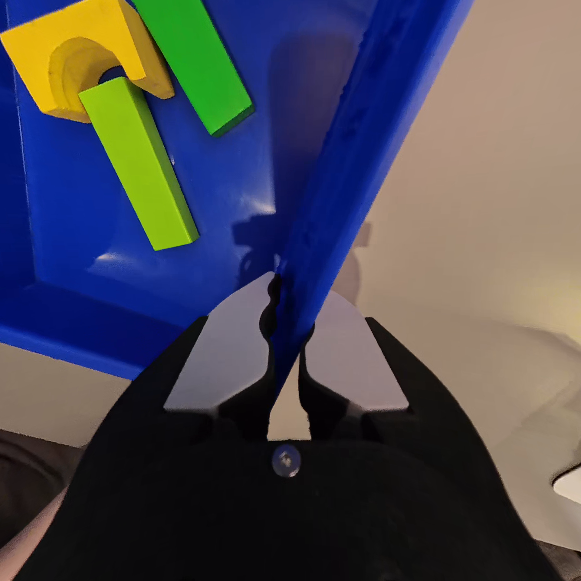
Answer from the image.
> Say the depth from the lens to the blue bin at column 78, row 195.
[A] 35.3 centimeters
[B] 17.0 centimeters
[B]
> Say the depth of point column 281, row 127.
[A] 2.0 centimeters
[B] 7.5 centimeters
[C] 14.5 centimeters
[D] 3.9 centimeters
[C]
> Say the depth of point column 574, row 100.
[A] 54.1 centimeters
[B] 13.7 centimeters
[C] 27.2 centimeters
[B]
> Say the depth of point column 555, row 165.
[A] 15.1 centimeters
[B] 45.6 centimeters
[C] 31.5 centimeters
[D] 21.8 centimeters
[A]
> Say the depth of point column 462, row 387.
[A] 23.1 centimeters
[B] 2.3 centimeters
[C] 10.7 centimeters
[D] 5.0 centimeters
[A]
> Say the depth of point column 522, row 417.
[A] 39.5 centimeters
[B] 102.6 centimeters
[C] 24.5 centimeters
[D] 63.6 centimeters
[C]
